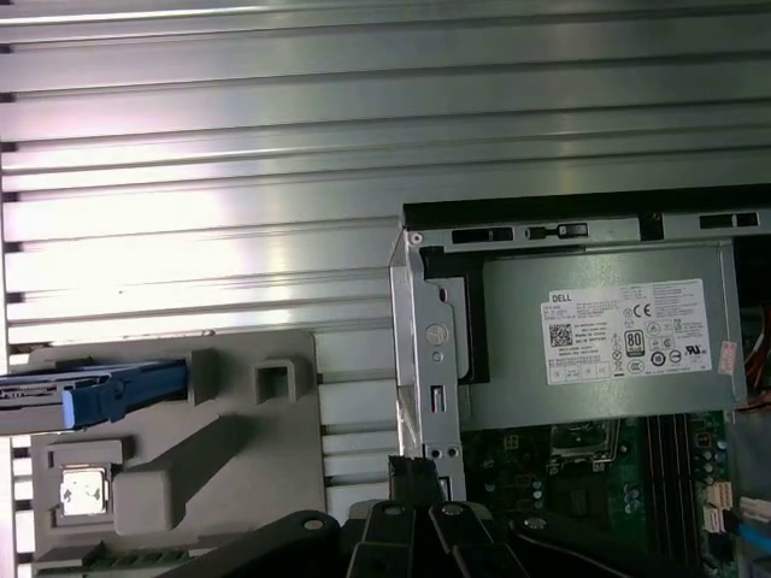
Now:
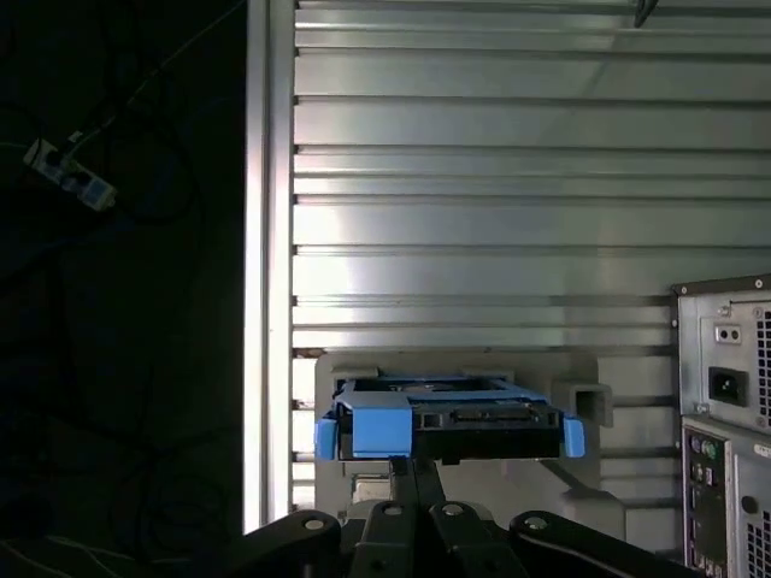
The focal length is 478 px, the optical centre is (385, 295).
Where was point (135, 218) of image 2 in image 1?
hidden
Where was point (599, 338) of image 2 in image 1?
[316, 315]
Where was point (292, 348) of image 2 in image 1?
[9, 344]
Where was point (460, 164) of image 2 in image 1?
[170, 151]
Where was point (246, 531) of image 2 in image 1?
out of view
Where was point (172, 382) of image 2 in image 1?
hidden
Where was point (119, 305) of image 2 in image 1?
hidden
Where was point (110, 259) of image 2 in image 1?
hidden
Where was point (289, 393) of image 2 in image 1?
hidden
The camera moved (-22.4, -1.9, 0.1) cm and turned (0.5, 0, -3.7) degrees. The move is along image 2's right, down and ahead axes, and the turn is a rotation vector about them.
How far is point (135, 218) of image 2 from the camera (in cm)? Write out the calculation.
In image 1: hidden, so can't triangulate
Depth ≈ 118.8 cm
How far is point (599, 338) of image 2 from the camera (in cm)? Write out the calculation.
In image 1: (316, 315)
Lens distortion: small
With the camera's turn undone = (316, 315) rotated by (-0.5, 0, 3.7) degrees = (315, 315)
Parallax in x = 315 − 599 = -284 px
Pixels from centre = 315 − 385 = -70 px
Depth = (focal length × move right − pixels from centre × move ahead) ÷ parallax = (478 × (-22.4) − (-70) × 0.1) ÷ (-284) = (-10707.2 − (-7)) ÷ (-284) = -10700.2 ÷ (-284) = 37.7 cm
